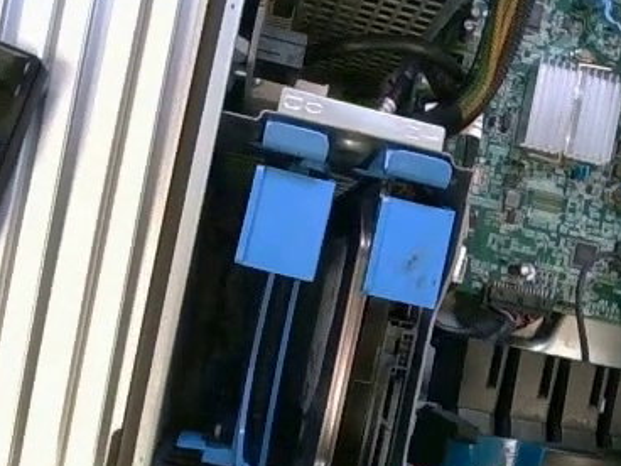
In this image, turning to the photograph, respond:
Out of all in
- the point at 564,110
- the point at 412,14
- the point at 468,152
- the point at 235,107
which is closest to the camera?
the point at 235,107

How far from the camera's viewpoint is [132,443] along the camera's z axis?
15.1 cm

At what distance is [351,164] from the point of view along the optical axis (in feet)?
0.622

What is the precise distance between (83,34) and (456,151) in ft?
0.622

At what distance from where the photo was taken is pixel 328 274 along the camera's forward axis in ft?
0.655

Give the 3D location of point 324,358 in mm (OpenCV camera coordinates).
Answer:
(4, 37, 190)

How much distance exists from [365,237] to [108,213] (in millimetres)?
183

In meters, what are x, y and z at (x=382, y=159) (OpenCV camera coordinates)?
(0.019, -0.019, 0.181)

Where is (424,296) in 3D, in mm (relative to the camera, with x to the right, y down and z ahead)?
(30, 17, 176)

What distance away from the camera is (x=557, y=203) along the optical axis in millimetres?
328

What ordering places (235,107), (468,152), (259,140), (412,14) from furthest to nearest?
(468,152), (412,14), (235,107), (259,140)

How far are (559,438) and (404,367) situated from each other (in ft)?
0.328

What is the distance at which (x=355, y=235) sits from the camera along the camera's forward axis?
0.189 m

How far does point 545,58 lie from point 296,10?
0.541ft

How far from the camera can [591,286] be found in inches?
12.89

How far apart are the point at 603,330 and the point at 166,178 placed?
0.232 meters

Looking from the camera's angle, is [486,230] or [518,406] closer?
[518,406]

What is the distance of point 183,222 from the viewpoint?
0.511 feet

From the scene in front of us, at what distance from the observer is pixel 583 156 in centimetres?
32.0

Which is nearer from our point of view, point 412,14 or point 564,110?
point 412,14

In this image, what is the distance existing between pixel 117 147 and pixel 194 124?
0.607 feet

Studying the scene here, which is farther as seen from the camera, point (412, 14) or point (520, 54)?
point (520, 54)

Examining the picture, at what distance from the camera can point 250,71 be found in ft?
0.639
